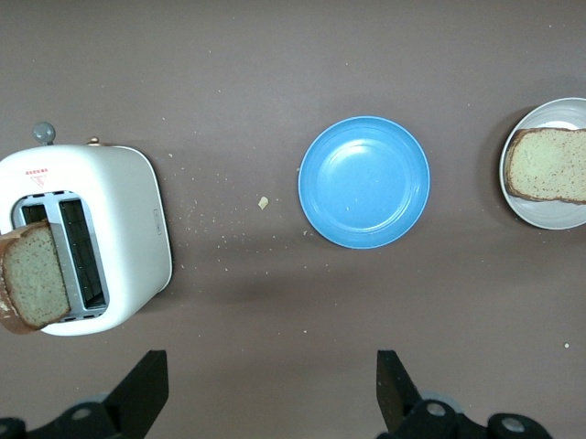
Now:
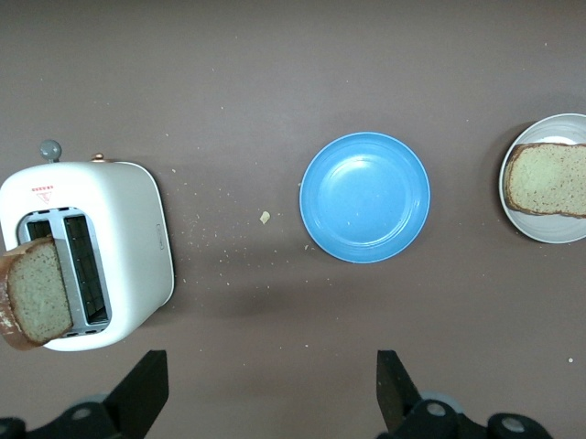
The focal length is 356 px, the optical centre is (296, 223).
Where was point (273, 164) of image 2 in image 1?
[271, 148]
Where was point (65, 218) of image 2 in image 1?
[60, 202]
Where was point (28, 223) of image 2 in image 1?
[23, 207]
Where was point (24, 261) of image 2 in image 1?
[19, 245]
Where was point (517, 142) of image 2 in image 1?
[519, 127]
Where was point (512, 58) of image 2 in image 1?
[515, 40]
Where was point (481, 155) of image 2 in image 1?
[481, 141]
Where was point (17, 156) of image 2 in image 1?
[11, 140]
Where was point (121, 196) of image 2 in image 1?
[117, 180]
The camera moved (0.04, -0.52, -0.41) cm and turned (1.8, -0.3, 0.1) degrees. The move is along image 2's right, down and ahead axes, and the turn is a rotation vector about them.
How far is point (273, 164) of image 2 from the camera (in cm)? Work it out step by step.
In image 1: (271, 148)
Lens distortion: small
With the camera's turn undone = (271, 148) rotated by (-1.8, 0.3, -0.1) degrees = (273, 160)
Shift in y = 160 - 164 = -4 px, too small to triangulate
Depth by eye ≈ 54.9 cm
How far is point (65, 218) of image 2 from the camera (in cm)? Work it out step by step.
In image 1: (60, 202)
Lens distortion: small
With the camera's turn undone = (60, 202) rotated by (-1.8, 0.3, -0.1) degrees = (63, 214)
Shift in y = 214 - 218 = -4 px, too small to triangulate
Depth by eye ≈ 39.9 cm
